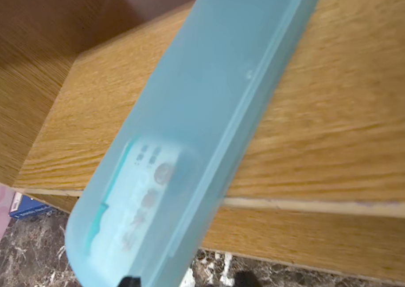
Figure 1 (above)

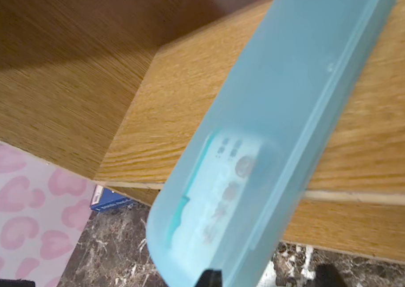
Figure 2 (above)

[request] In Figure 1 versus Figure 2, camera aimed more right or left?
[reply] right
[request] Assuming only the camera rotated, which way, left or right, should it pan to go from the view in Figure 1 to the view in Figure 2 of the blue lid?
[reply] left
